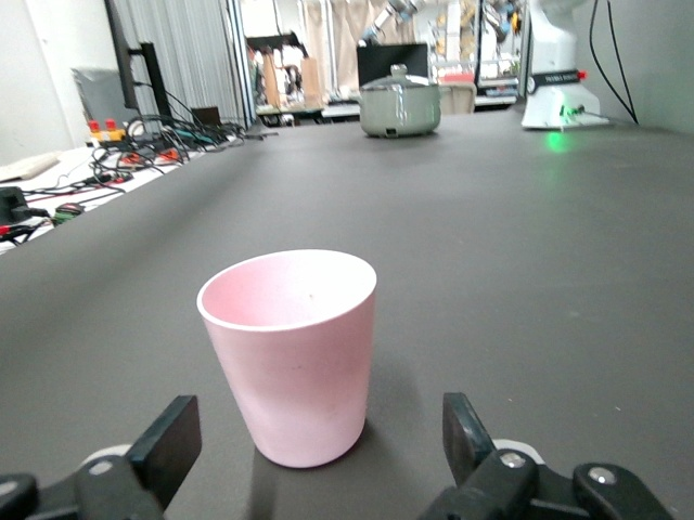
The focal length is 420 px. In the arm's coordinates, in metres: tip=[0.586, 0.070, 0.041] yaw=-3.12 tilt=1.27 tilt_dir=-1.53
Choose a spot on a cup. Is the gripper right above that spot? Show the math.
Cup: pixel (288, 353)
Spot straight below the gripper: (324, 423)
Error right in the image ≈ -0.009 m
Error up in the image ≈ 0.001 m
Image right, in the arm's axes = (cos(yaw), sin(yaw)) = (cos(-3.12), sin(-3.12)) = (-1.000, -0.022)
Image up, in the arm's axes = (-sin(yaw), cos(yaw)) = (0.022, -1.000)
Move = error right × image right + error up × image up = -0.009 × (-1.000, -0.022) + 0.001 × (0.022, -1.000) = (0.009, -0.001) m
New position = tip + move = (0.586, 0.070) + (0.009, -0.001) = (0.595, 0.069) m
Distance to move = √(0.009² + (-0.001)²) = 0.009 m
Lined up (within 0.02 m)? 0.009 < 0.02, so yes
